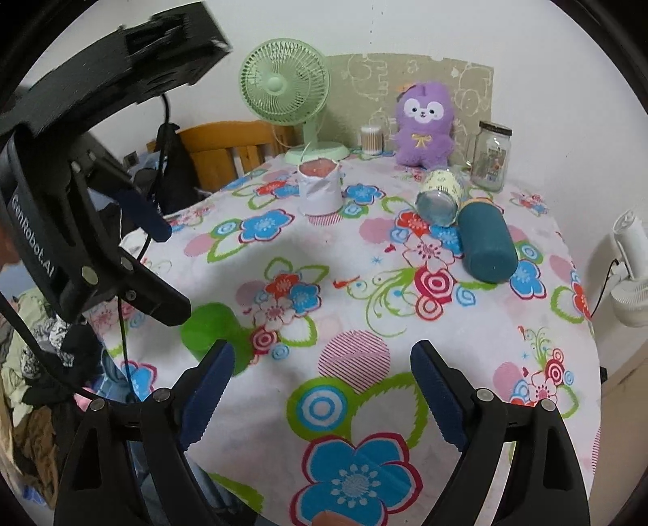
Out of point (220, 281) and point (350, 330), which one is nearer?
point (350, 330)

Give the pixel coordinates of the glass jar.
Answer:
[490,156]

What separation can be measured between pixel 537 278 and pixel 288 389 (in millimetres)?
318

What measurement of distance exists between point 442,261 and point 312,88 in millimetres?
426

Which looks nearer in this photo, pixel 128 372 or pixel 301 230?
pixel 128 372

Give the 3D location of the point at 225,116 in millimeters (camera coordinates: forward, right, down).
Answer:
(734, -360, -594)

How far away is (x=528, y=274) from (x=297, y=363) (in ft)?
0.975

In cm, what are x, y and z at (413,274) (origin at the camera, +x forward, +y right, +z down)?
(26.0, 9.9, -0.2)

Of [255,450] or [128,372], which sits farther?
[128,372]

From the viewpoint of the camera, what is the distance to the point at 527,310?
202mm

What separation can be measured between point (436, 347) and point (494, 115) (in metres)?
0.578

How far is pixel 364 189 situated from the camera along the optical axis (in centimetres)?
42.6

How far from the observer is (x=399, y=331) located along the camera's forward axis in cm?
21.2

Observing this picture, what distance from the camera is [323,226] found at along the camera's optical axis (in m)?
0.347

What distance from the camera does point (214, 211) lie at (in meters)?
0.432

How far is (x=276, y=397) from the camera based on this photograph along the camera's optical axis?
0.587 feet

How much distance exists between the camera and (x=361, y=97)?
531 millimetres

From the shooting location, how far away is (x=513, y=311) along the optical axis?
205 mm
